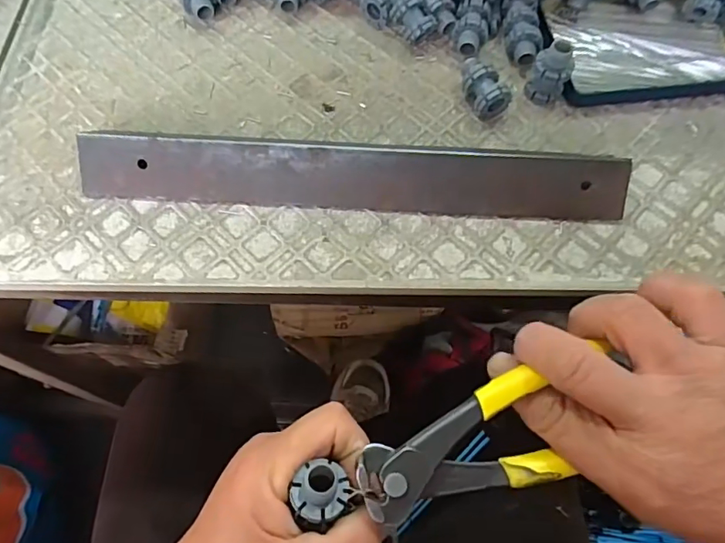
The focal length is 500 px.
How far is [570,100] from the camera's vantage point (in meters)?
0.337

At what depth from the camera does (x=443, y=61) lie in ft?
1.163

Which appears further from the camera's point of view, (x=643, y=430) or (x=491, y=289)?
(x=491, y=289)

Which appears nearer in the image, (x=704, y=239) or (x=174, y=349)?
(x=704, y=239)

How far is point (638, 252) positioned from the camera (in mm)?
295

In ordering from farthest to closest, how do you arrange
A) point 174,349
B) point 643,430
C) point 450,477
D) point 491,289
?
point 174,349 > point 491,289 > point 450,477 > point 643,430

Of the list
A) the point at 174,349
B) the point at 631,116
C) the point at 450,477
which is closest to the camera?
the point at 450,477

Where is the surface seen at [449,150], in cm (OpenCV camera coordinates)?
(4.9, -6.9, 28.9)

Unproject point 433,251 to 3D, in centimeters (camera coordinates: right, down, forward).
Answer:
(4.1, -1.1, 29.1)

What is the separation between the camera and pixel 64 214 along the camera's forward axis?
0.957 feet

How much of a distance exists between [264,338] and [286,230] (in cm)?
85.2

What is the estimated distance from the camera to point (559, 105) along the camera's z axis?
341 mm

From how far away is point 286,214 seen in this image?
0.298 m

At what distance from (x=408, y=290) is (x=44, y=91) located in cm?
27.7

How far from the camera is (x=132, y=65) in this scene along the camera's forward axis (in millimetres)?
342

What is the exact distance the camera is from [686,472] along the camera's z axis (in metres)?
0.184

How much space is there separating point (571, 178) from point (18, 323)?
93.4 cm

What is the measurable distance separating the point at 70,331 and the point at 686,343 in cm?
88.7

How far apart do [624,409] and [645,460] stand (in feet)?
0.063

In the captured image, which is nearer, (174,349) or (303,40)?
(303,40)

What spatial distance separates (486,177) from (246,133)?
0.500 feet

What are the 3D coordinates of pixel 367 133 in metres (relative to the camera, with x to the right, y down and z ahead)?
(0.003, -0.089, 0.326)

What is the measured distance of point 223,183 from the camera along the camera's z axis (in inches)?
11.61
